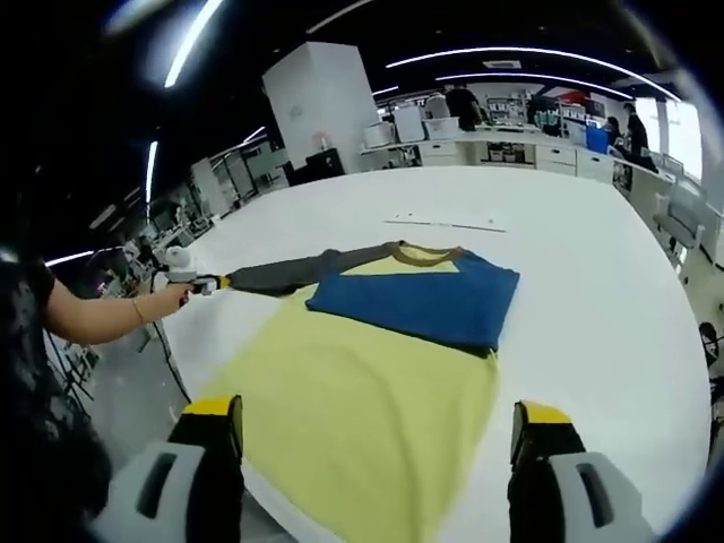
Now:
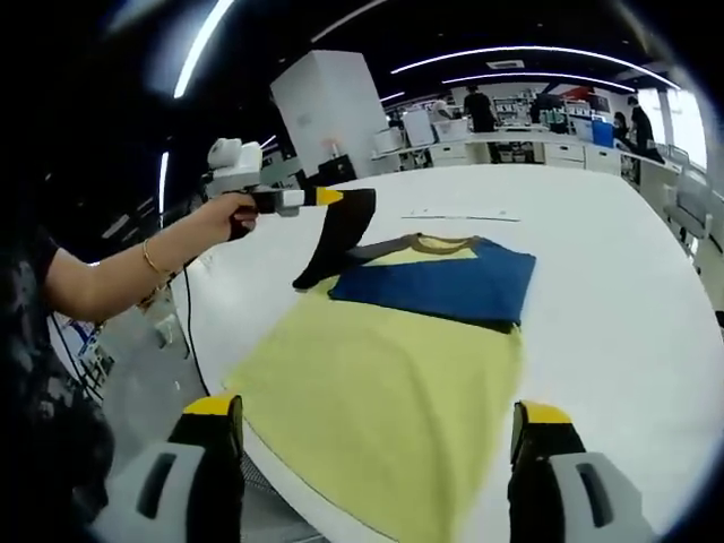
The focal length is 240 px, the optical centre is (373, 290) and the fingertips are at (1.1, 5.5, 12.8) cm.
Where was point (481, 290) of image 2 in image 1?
[460, 309]
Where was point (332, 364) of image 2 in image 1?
[307, 381]
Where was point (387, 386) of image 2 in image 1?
[361, 407]
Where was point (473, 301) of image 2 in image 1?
[451, 321]
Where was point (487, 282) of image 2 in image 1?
[467, 300]
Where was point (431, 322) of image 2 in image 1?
[408, 342]
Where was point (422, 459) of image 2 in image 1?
[395, 482]
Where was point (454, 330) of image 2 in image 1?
[430, 353]
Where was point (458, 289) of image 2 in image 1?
[437, 306]
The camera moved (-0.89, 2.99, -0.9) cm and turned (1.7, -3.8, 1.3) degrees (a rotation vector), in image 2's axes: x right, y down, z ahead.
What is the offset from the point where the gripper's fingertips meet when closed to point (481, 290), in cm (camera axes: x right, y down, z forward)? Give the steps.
Same point in image 1: (460, 309)
Lens distortion: small
Without the rotation = (460, 309) rotated by (-1.7, 3.8, -1.3) degrees = (479, 315)
Parallax in y = 315 − 290 = 25 px
Pixels from centre = 315 − 290 = 25 px
Depth = (focal length × move down − pixels from centre × move ahead) / parallax = (240 × 2.99 − 25 × (-0.9)) / 25 = (717.6 − (-22.5)) / 25 = 740.1 / 25 = 29.6 cm
Right of the camera ≈ 14.4 cm
Down from the camera ≈ -0.1 cm
Offset = (right, down, depth) − fingertips = (14.4, -0.1, 29.6) − (1.1, 5.5, 12.8) = (13.3, -5.6, 16.8) cm
Between the fingers? no
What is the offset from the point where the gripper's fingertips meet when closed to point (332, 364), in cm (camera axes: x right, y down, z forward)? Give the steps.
Same point in image 1: (307, 381)
Lens distortion: too large to triangulate
Depth by eye ≈ 28.0 cm
Right of the camera ≈ -5.0 cm
Down from the camera ≈ 9.1 cm
Offset = (right, down, depth) − fingertips = (-5.0, 9.1, 28.0) − (1.1, 5.5, 12.8) = (-6.1, 3.6, 15.2) cm
Between the fingers? no
